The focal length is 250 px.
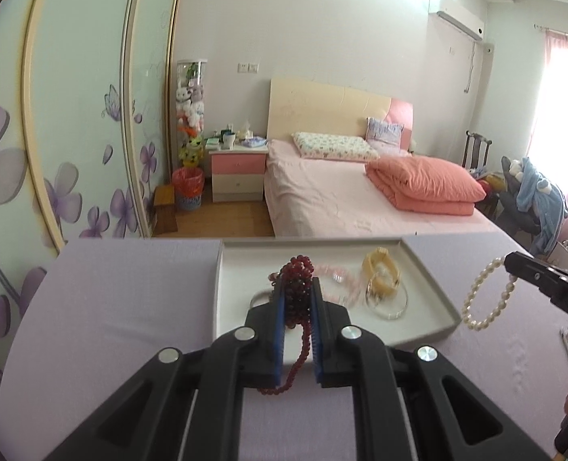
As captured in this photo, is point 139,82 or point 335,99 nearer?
point 139,82

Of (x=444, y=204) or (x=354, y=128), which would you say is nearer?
(x=444, y=204)

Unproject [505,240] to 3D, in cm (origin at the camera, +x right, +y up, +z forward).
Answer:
(67.9, -3.6, 53.5)

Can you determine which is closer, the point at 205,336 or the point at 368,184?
the point at 205,336

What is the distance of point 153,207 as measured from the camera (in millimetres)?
1642

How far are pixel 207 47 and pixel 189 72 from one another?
309mm

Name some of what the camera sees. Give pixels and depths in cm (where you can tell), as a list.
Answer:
- lilac tabletop (117, 325): 25.7 cm
- dark red bead string (294, 281)

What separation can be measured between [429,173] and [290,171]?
0.860 m

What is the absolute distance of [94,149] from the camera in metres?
0.819

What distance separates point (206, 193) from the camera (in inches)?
83.75

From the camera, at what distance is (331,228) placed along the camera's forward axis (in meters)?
1.062

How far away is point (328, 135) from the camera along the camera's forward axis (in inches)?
80.30

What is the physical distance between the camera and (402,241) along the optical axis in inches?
16.83

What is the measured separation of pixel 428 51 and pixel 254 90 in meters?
1.920

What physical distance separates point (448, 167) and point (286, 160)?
1.119 meters

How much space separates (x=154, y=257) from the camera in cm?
37.7

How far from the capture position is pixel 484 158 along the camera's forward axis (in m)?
2.118

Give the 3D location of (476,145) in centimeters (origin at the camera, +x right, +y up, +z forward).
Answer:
(212.2, 94.1, 201.2)
